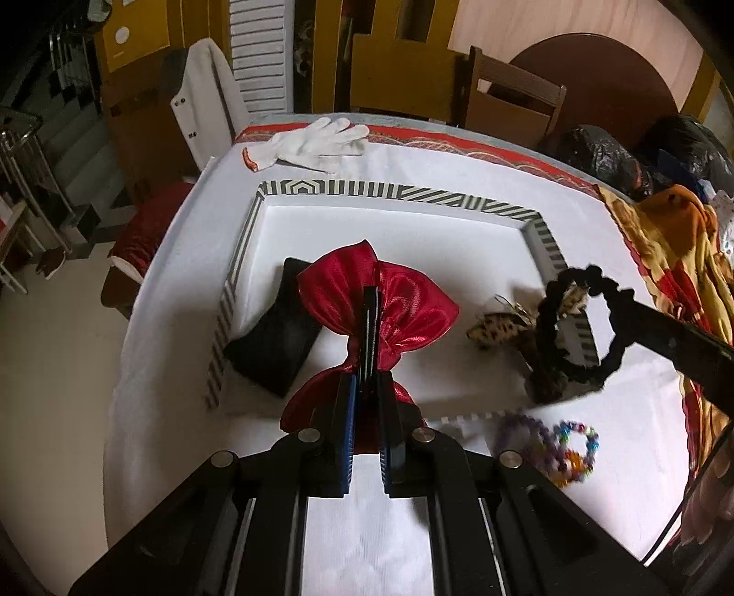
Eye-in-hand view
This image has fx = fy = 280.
Which one is less deep in the scene, point [188, 202] or point [353, 500]? Answer: Point [353, 500].
From this vantage point, how far off is point [259, 408]? Answer: 18.7 centimetres.
Estimate the camera's range to point [429, 199]. Answer: 28.8 centimetres.
What's the camera depth reading for point [495, 278]? Answer: 27.5 centimetres.
